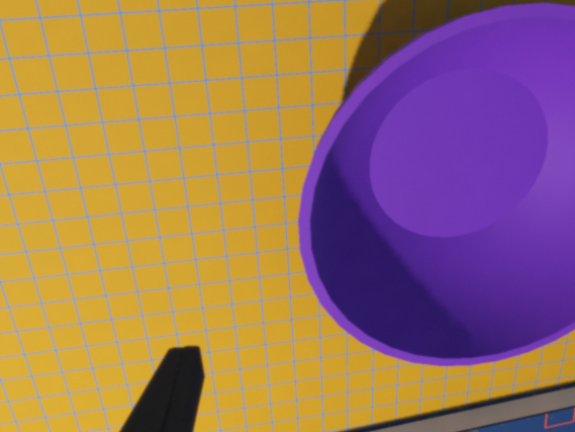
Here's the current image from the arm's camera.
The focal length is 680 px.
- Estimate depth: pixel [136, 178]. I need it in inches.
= 7.8
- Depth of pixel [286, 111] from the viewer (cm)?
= 19.2
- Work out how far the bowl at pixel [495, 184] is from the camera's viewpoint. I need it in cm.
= 20.9
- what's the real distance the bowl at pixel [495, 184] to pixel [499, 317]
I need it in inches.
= 1.6
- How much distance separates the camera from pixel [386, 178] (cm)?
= 20.3
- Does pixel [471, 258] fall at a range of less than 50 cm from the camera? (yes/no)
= Yes
